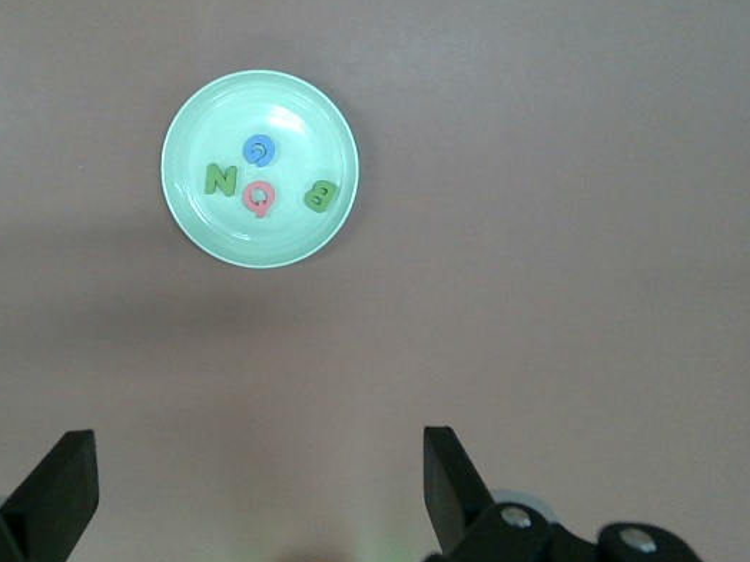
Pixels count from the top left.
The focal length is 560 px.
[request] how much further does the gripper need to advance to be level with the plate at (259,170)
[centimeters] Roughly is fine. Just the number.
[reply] 43
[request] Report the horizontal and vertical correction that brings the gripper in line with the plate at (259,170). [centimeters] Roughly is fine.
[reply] 2 to the left / 8 up
